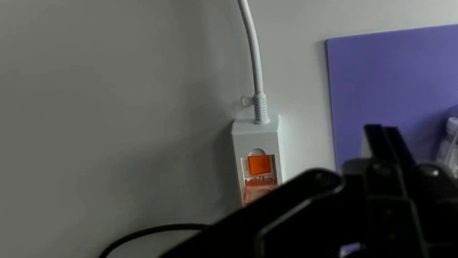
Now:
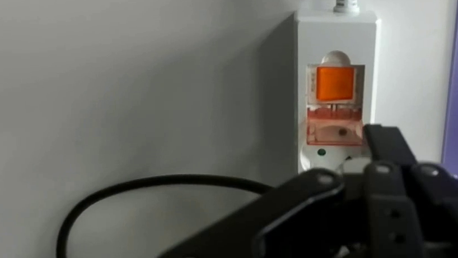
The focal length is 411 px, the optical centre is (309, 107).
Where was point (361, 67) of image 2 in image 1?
[272, 155]
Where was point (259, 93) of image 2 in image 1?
[217, 168]
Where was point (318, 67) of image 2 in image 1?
[248, 157]
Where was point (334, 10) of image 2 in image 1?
[254, 122]
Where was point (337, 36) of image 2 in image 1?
[256, 140]
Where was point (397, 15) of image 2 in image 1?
[295, 116]
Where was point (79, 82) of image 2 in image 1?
[100, 173]
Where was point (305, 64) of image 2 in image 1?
[240, 156]
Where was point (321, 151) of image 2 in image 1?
hidden
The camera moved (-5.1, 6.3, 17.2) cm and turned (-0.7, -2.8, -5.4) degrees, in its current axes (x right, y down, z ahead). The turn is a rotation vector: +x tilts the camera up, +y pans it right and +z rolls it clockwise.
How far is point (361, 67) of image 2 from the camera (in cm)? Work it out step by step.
Match in image 1: (272, 155)
Lens distortion: small
With the camera's turn undone = (272, 155) rotated by (0.7, 2.8, 5.4) degrees = (288, 147)
Parallax in y = 147 − 67 = 80 px
Pixels from centre = 147 − 107 = 40 px
Depth = (focal length × move down − pixels from centre × move ahead) ÷ parallax = (411 × 6.3 − 40 × 17.2) ÷ 80 = (2589.3 − 688) ÷ 80 = 1901.3 ÷ 80 = 23.8 cm
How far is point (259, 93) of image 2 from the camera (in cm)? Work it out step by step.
Match in image 1: (217, 168)
Lens distortion: small
With the camera's turn undone = (217, 168) rotated by (0.7, 2.8, 5.4) degrees = (233, 154)
Parallax in y = 154 − 93 = 61 px
Pixels from centre = 154 − 107 = 47 px
Depth = (focal length × move down − pixels from centre × move ahead) ÷ parallax = (411 × 6.3 − 47 × 17.2) ÷ 61 = (2589.3 − 808.4) ÷ 61 = 1780.9 ÷ 61 = 29.2 cm
